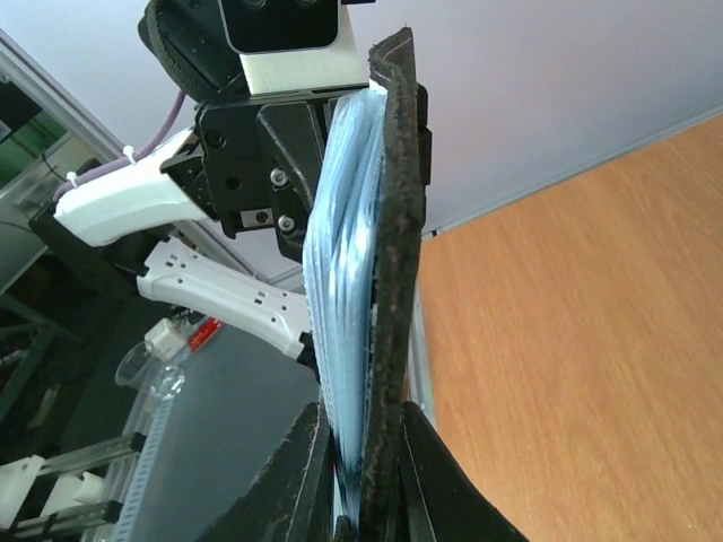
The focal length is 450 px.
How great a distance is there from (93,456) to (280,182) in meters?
0.871

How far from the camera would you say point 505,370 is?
0.516m

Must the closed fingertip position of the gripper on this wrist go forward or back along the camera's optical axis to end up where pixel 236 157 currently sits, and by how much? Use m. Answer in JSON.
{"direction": "forward", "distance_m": 0.095}

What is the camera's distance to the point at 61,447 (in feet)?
8.480

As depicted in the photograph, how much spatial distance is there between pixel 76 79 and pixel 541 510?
79.0cm

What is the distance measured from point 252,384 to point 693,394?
0.589 metres

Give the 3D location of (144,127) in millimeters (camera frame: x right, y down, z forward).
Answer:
(-330, -217, 679)

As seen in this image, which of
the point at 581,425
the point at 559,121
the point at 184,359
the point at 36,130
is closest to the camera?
the point at 581,425

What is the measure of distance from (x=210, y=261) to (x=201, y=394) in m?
0.387

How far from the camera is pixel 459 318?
600 mm

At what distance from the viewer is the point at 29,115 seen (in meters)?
0.711

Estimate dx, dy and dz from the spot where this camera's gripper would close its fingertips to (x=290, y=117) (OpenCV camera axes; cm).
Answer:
(-2.6, -9.0, 7.1)

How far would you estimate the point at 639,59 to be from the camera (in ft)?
1.981

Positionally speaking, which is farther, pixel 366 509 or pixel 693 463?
pixel 693 463

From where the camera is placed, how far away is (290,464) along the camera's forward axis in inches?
2.56

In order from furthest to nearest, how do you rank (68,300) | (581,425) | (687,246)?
(68,300) → (687,246) → (581,425)

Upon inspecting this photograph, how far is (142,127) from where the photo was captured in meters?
0.679

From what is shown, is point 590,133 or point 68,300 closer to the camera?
point 590,133

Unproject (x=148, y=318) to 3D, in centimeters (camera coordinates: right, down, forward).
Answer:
(-143.1, 35.0, 301.7)

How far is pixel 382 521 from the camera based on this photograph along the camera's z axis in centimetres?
7.2

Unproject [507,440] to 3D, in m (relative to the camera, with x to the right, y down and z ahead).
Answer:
(0.157, 0.182, 0.464)

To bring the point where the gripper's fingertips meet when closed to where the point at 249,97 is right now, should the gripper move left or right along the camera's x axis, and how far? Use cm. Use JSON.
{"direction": "left", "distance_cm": 4.6}

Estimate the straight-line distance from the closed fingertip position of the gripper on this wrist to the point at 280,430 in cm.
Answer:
58.7

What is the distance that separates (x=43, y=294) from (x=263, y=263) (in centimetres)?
345.1

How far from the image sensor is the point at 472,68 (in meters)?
0.616

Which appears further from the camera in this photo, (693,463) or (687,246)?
(687,246)

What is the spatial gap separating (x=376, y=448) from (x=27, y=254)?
951 millimetres
